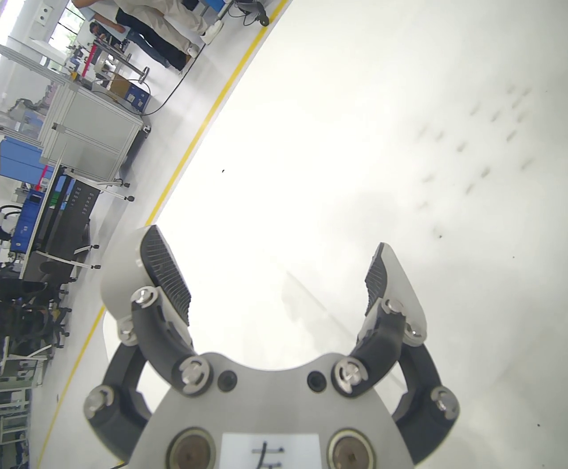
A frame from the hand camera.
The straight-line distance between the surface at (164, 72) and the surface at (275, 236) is one hundred fifty-two inches.
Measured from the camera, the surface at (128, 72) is one hundred fifty-six inches away.
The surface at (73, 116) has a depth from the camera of eighty-four inches.
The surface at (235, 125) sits twelve inches from the camera.
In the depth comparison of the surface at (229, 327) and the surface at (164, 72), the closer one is the surface at (229, 327).
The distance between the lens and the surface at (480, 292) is five inches.
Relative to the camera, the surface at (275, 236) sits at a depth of nine inches.
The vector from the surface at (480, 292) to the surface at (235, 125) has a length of thirteen inches.
